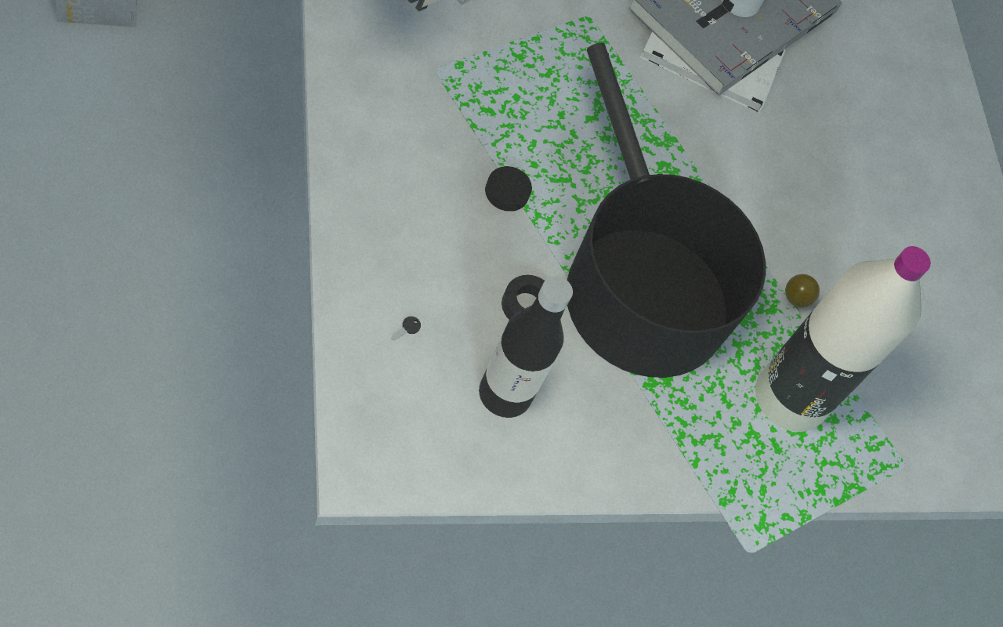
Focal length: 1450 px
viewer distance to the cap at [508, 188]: 1.69 m.
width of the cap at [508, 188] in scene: 0.05 m.
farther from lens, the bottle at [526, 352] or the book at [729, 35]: The book.
